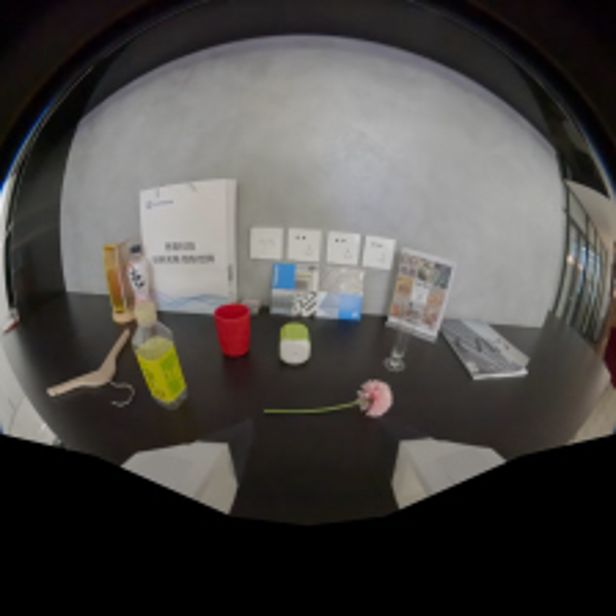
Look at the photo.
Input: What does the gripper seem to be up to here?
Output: It seems to be facing a table of assorted objects, perhaps about to pick one up, though nothing is being held yet.
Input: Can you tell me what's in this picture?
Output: A fisheye view shows a dark table against a grey wall, with a pink flower, a red cup, a bottle of yellow liquid, a hanger and some printed items on it.
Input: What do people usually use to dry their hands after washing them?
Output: A towel
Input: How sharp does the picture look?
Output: Rather soft and low-resolution
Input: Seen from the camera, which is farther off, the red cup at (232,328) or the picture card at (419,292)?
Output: picture card
